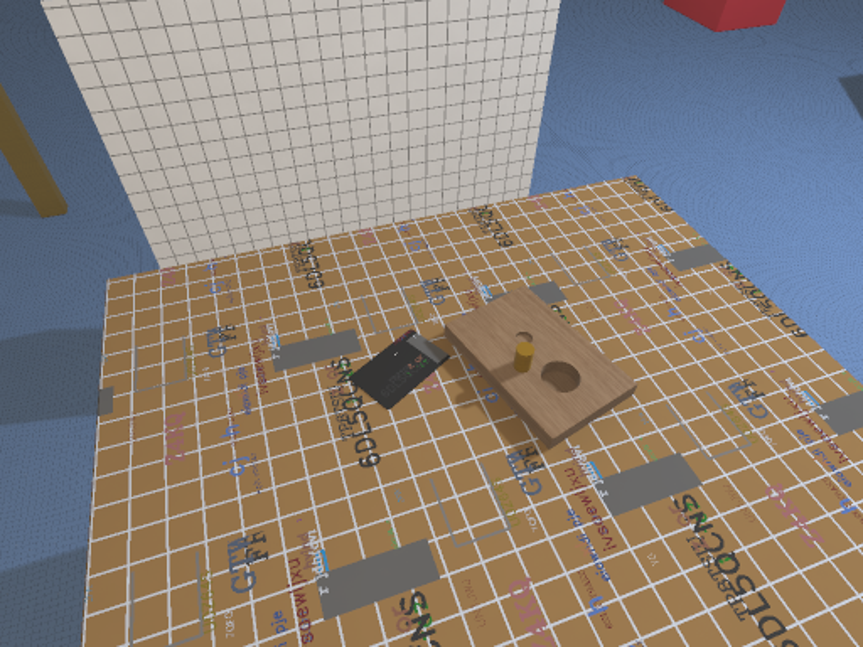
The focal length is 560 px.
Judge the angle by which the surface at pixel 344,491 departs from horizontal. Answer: 0 degrees
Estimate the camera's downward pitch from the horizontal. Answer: 47 degrees
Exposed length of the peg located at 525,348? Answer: 0.9 in
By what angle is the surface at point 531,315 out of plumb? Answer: 90 degrees
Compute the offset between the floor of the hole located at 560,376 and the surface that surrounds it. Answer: 0.6 in
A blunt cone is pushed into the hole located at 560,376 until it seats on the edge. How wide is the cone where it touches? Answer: 1.4 in
